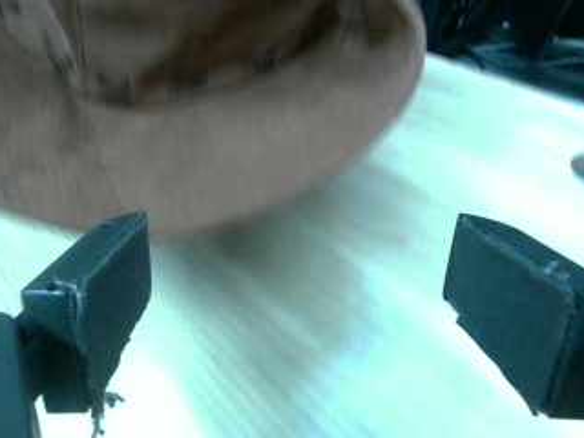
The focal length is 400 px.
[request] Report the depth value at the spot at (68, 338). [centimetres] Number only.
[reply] 6.3
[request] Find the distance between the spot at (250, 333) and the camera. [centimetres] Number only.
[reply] 22.6
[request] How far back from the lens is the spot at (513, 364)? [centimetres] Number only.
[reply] 7.9
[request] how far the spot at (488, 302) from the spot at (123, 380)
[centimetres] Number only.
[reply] 19.1
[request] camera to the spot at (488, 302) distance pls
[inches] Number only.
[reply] 3.4
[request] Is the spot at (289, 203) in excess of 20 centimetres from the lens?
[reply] Yes.
